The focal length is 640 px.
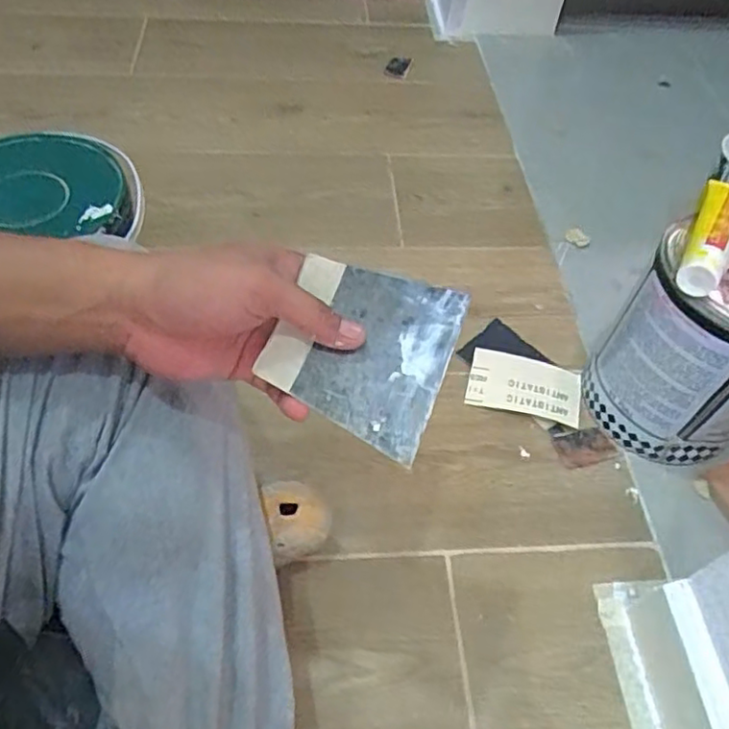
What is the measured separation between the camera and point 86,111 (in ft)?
3.465

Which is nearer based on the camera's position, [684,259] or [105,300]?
[105,300]

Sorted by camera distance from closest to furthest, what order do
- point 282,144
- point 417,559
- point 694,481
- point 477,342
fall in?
1. point 417,559
2. point 694,481
3. point 477,342
4. point 282,144

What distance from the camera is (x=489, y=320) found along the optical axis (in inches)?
30.62

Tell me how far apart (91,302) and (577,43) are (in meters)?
1.167

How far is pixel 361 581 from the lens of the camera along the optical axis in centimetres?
58.6

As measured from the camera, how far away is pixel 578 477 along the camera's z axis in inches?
25.71

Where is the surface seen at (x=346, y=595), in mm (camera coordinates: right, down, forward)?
(-16, 205, 576)

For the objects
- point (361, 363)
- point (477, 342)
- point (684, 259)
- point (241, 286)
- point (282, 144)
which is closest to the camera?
point (241, 286)

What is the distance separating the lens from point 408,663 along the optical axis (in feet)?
1.800

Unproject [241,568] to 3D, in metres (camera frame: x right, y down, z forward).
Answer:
(-0.083, 0.136, 0.433)

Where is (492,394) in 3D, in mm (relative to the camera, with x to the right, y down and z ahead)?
(140, 32, 708)

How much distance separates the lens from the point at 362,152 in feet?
3.204

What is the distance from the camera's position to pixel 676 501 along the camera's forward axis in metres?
0.674

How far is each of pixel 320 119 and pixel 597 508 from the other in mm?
755

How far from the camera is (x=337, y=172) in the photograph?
3.067 feet

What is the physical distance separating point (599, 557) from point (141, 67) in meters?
1.106

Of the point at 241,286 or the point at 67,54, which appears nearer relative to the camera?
the point at 241,286

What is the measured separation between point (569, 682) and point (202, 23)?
1227mm

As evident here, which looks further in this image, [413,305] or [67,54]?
[67,54]

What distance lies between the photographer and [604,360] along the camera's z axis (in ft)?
2.215

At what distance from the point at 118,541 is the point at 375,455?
1.067ft

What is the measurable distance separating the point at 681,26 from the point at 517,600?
1.150 meters
